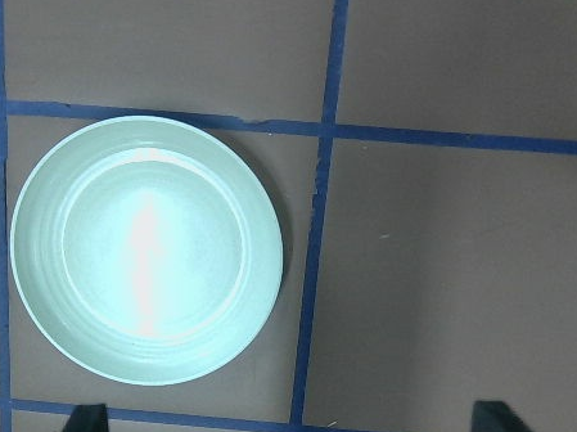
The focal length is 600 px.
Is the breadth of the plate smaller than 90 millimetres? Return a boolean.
False
